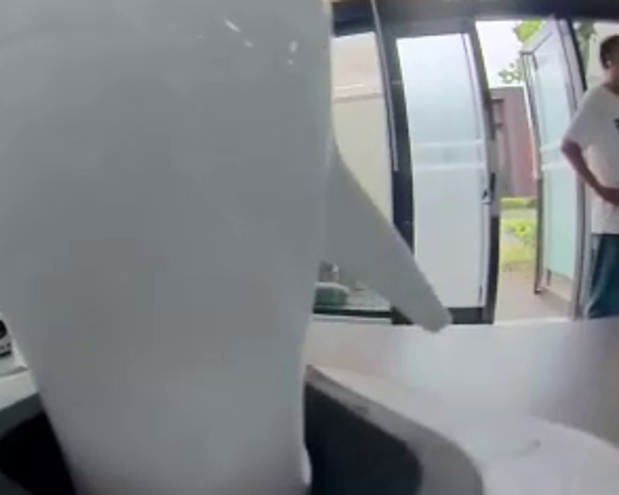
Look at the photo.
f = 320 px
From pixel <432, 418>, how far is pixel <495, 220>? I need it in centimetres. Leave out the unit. 241
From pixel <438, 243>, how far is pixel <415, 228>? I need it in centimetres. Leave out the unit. 22
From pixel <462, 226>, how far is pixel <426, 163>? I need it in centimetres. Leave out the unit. 55
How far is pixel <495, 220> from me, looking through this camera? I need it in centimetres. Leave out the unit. 244
